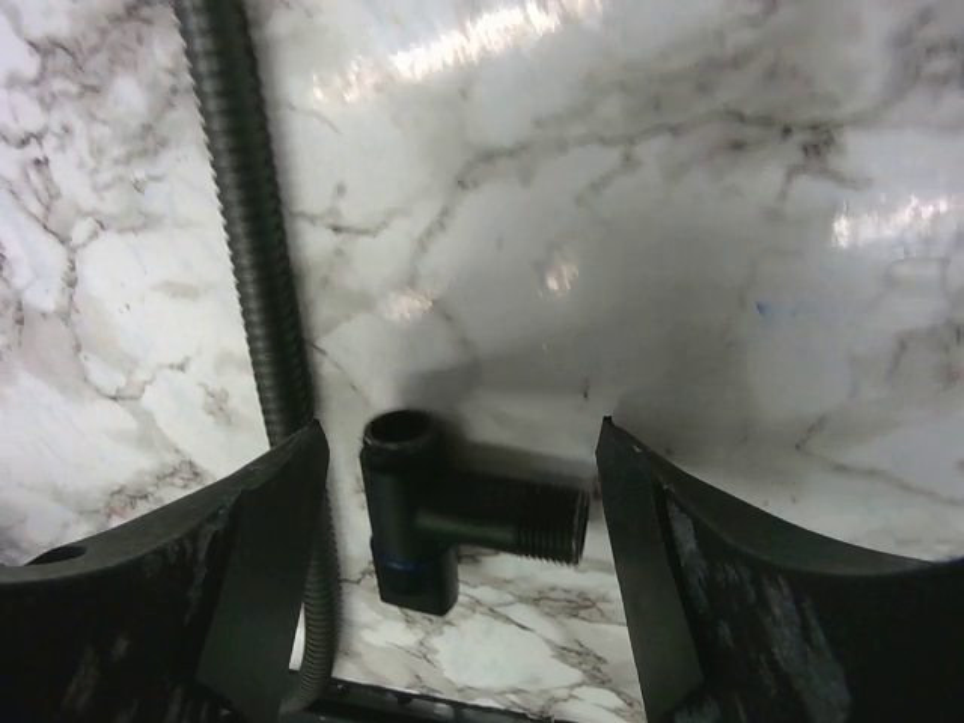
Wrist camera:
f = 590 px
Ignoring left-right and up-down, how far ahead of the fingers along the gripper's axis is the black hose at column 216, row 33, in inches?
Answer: ~2.2 in
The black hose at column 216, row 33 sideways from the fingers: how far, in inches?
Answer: left by 2.1 in
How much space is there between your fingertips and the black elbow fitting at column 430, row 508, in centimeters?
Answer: ~2.3 cm
